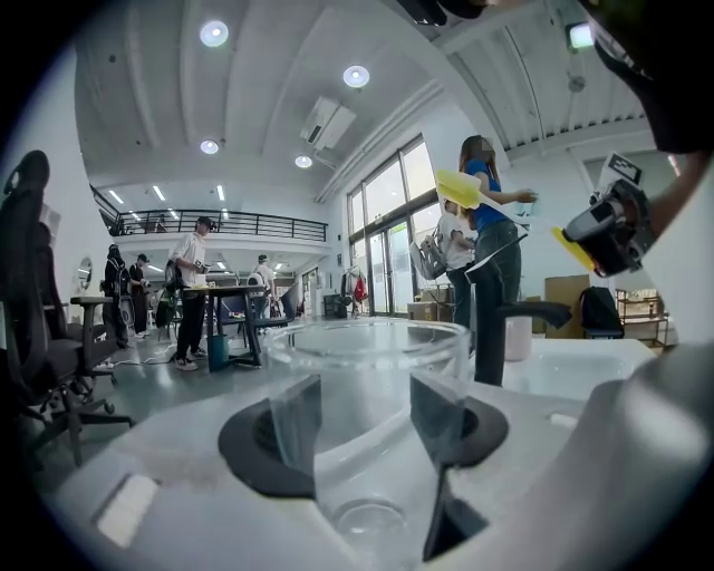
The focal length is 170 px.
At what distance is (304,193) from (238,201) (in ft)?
7.793

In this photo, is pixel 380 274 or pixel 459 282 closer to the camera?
pixel 459 282

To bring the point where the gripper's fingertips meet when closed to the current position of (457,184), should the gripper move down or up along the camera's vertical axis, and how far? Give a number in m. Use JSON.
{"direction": "up", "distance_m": 0.249}

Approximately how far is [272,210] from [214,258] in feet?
8.491

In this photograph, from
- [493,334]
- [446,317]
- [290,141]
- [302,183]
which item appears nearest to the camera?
[493,334]

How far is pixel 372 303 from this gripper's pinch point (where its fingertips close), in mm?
4579

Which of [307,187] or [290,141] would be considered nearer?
[290,141]

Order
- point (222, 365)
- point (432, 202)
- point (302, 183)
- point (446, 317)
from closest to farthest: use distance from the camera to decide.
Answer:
1. point (222, 365)
2. point (446, 317)
3. point (432, 202)
4. point (302, 183)

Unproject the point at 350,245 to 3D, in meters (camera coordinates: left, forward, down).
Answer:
(0.345, 5.380, -1.499)

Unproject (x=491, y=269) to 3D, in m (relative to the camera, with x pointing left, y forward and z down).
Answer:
(-0.163, 0.179, -0.028)

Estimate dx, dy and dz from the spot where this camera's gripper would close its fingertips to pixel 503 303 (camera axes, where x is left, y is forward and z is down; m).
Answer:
(-0.167, 0.060, -0.038)

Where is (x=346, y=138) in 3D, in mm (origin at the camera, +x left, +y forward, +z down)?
(439, 3903, -4474)

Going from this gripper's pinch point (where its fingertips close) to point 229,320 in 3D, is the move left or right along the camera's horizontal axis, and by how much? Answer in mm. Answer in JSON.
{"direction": "left", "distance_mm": 1505}

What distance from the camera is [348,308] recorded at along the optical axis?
5.040 metres

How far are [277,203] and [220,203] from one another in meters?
2.121

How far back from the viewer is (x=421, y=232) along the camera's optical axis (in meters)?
3.349

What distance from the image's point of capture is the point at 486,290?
7.20 inches

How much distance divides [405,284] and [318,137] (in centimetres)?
451.8

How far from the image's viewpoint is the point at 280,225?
5190 mm

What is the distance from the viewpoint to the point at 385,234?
417.8cm

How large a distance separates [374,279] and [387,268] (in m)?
0.583

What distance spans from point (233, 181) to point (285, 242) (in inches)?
110.07

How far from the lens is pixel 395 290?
4.027 meters

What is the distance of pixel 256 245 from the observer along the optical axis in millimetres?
4587

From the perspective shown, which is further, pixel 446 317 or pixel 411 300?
pixel 411 300

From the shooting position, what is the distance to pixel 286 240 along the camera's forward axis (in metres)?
5.129

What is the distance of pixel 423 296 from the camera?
9.401 feet
